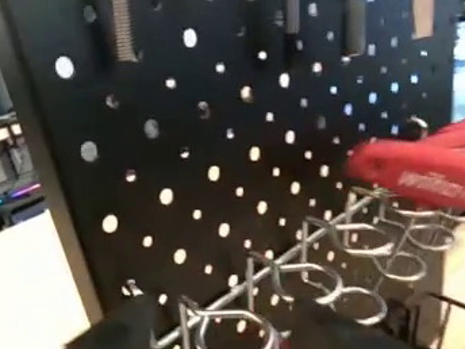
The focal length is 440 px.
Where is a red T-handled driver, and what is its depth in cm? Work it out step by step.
Position in the image: (438, 176)
Opposite edges: (433, 206), (445, 147)
Span in the image = √((445 - 433)² + (206 - 147)²) = 60 px
Physical span ≈ 2.6 cm
Depth = focal length × physical span / span in the image = 440 × 2.6 / 60 = 19.1 cm
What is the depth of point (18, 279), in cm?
75.4
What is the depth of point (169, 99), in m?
0.153
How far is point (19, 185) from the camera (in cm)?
238.0
